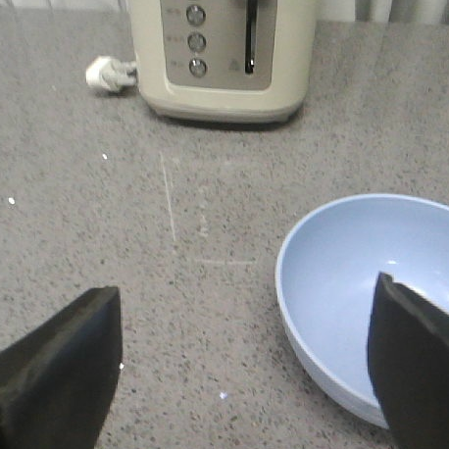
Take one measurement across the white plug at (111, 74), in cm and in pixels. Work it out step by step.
Physical size ≈ 3.0 cm
Edges: (108, 90), (115, 58)
Apparent size = √((115 − 108)² + (90 − 58)²) = 33 px
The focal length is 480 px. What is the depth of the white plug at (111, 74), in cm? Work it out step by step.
Depth = focal length × physical size / apparent size = 480 × 3.0 / 33 = 43.6 cm
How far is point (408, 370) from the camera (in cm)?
9.5
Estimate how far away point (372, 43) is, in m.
0.556
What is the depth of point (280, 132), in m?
0.423
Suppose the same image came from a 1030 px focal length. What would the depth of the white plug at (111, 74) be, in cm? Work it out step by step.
Depth = focal length × physical size / apparent size = 1030 × 3.0 / 33 = 93.6 cm
